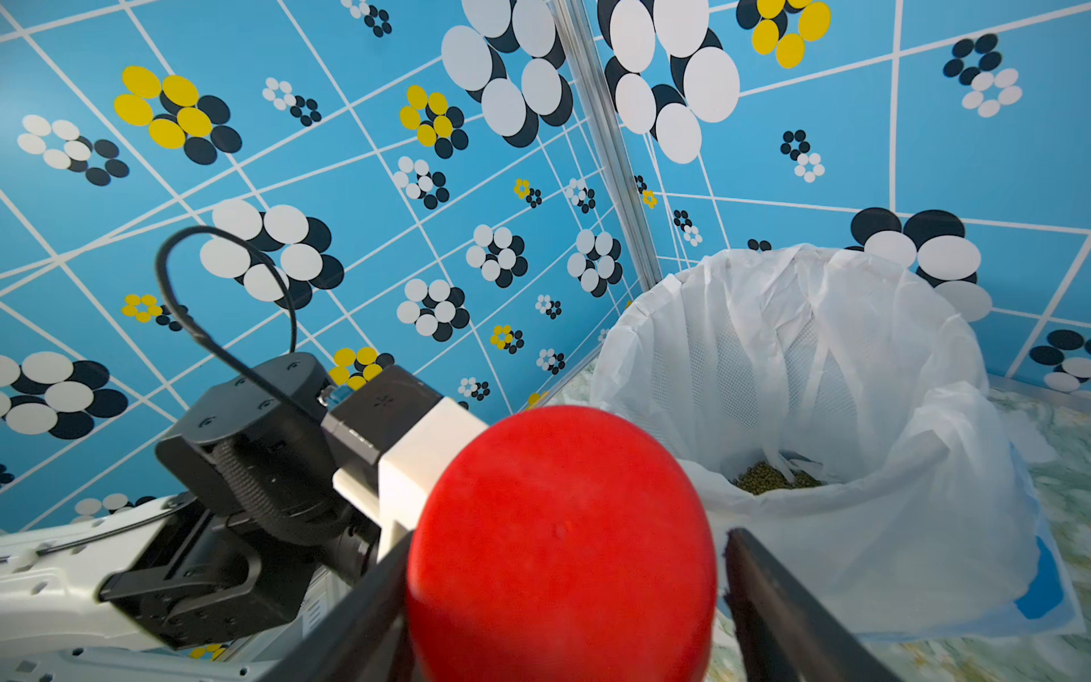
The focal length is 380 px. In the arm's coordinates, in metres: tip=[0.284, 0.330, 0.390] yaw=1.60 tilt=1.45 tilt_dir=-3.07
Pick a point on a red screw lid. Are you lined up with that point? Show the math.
Red screw lid: at (561, 549)
Going straight down, the gripper lands at: (569, 550)
Offset right in the image: about 0.007 m (as if seen from straight overhead; perspective puts the point's pixel left of the landing spot)
Offset up in the image: about -0.011 m
Image right, in the arm's axes = (cos(yaw), sin(yaw)) = (cos(1.60), sin(1.60)) = (-0.029, 1.000)
Image up, in the arm's axes = (-sin(yaw), cos(yaw)) = (-1.000, -0.029)
Move = offset right * image right + offset up * image up = 0.007 * (-0.029, 1.000) + (-0.011) * (-1.000, -0.029) = (0.011, 0.007) m
Goal = tip + move = (0.284, 0.330) + (0.011, 0.007) = (0.295, 0.337) m
Distance to move = sqrt(0.011^2 + 0.007^2) = 0.013 m
Lined up (within 0.02 m)? 0.013 < 0.02, so yes
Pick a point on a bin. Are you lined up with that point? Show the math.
Bin: at (796, 331)
Going straight down, the gripper lands at: (569, 550)
Offset right in the image: about 0.161 m
Offset up in the image: about 0.245 m
Image right, in the arm's axes = (cos(yaw), sin(yaw)) = (cos(1.60), sin(1.60)) = (-0.029, 1.000)
Image up, in the arm's axes = (-sin(yaw), cos(yaw)) = (-1.000, -0.029)
Move = offset right * image right + offset up * image up = 0.161 * (-0.029, 1.000) + 0.245 * (-1.000, -0.029) = (-0.250, 0.154) m
Goal = tip + move = (0.284, 0.330) + (-0.250, 0.154) = (0.034, 0.484) m
Distance to move = sqrt((-0.250)^2 + 0.154^2) = 0.294 m
Lined up (within 0.02 m)? 0.294 >= 0.02, so no
